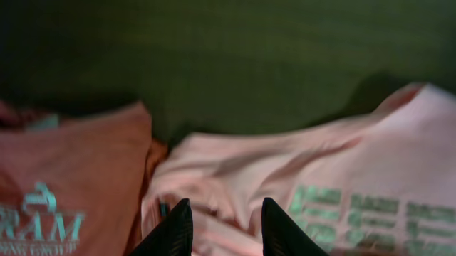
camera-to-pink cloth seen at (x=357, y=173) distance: 29.4 cm
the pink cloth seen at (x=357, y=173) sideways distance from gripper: right 16.5 cm
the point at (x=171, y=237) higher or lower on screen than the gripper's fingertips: lower
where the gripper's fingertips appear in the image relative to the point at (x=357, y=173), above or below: below
